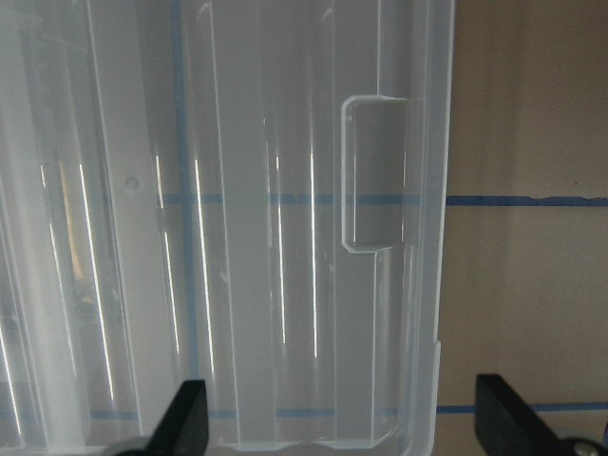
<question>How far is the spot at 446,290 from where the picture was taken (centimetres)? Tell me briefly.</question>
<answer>Looks like 46.8 cm.</answer>
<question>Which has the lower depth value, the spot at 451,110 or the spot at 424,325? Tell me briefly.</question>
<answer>The spot at 424,325 is nearer.</answer>
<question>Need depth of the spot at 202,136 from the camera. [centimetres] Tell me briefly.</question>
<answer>41.9 cm, roughly.</answer>
